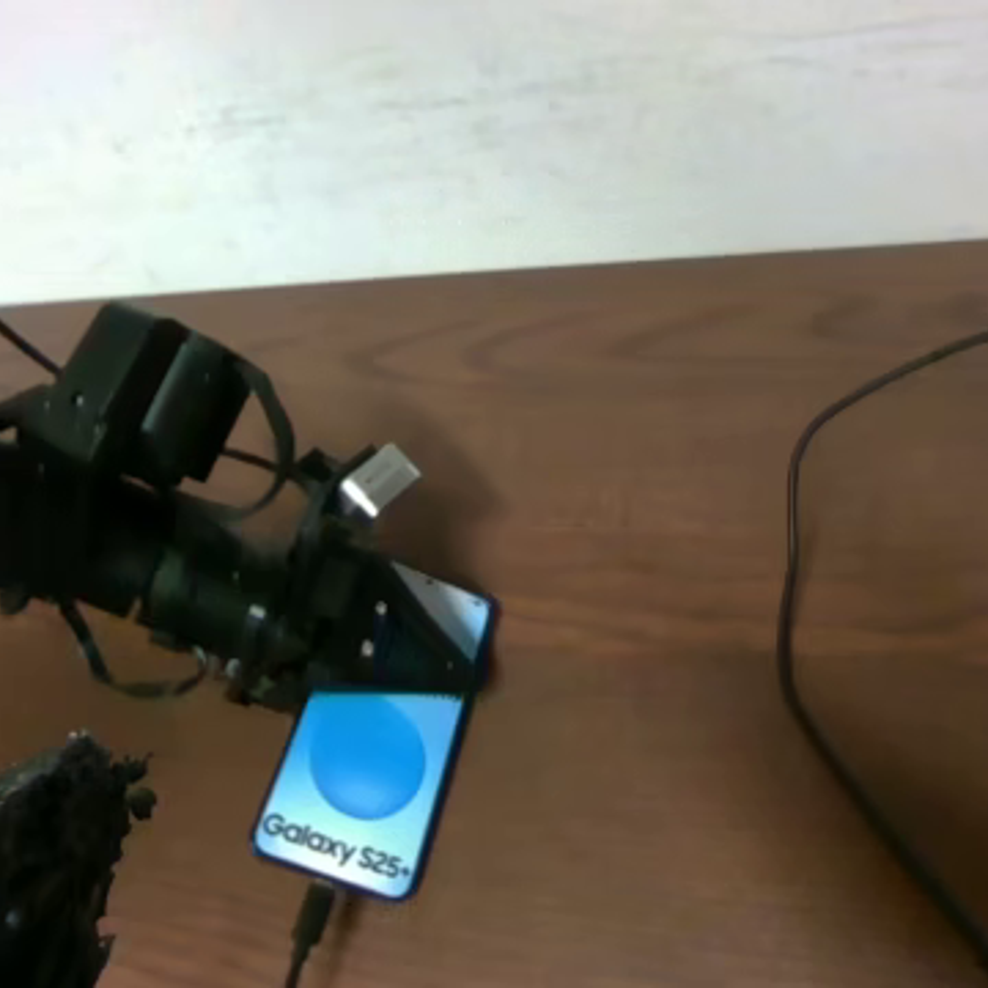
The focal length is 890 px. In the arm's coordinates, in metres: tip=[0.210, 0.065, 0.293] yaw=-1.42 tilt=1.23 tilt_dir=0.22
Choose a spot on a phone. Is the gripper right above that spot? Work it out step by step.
Phone: at (363, 778)
Spot straight below the gripper: below the picture
Gap right in the picture ≈ -0.138 m
Gap up in the picture ≈ 0.158 m
Picture right, in the arm's axes = (cos(yaw), sin(yaw)) = (cos(-1.42), sin(-1.42)) = (0.150, -0.989)
Picture up, in the arm's axes = (-sin(yaw), cos(yaw)) = (0.989, 0.150)
Move = gap right · picture right + gap up · picture up = -0.138 · (0.150, -0.989) + 0.158 · (0.989, 0.150) = (0.136, 0.160) m
New position = tip + move = (0.210, 0.065) + (0.136, 0.160) = (0.346, 0.225) m
Length of the move = √(0.136² + 0.160²) = 0.210 m
Lined up (within 0.02 m)? 0.210 ≥ 0.02, so no
